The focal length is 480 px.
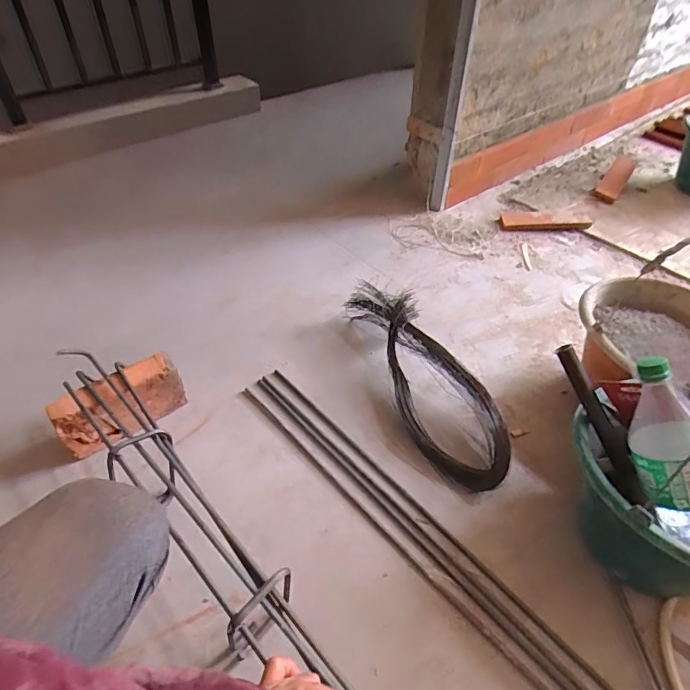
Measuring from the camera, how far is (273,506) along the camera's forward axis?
27.52 inches

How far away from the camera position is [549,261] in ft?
3.88

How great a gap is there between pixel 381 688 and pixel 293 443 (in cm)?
35.3

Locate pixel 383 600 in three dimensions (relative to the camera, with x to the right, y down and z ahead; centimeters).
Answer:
(5.0, 33.1, 61.7)

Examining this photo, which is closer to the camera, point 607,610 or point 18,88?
point 607,610

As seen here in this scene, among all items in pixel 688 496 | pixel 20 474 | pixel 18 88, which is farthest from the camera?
pixel 18 88

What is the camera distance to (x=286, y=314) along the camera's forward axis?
3.271 ft

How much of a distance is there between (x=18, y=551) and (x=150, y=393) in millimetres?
413

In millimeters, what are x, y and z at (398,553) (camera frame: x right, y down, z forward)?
(75, 290, 663)

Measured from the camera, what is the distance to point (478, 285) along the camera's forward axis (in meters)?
1.11

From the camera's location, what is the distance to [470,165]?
4.518ft

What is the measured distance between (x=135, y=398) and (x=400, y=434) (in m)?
0.42

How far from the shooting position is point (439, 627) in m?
0.60

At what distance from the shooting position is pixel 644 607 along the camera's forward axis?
609 millimetres

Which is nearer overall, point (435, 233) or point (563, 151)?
point (435, 233)

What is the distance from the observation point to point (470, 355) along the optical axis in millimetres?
936

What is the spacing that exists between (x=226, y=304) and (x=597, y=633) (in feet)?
2.85

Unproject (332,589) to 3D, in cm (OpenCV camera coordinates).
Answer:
(-1.6, 32.1, 62.4)

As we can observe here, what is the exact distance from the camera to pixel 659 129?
173.1 centimetres

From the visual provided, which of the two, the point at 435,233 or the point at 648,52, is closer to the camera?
the point at 435,233

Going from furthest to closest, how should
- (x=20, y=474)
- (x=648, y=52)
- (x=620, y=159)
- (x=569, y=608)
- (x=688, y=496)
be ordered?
(x=648, y=52) → (x=620, y=159) → (x=20, y=474) → (x=569, y=608) → (x=688, y=496)

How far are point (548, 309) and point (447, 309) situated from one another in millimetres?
222

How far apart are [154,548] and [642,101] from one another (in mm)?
2285
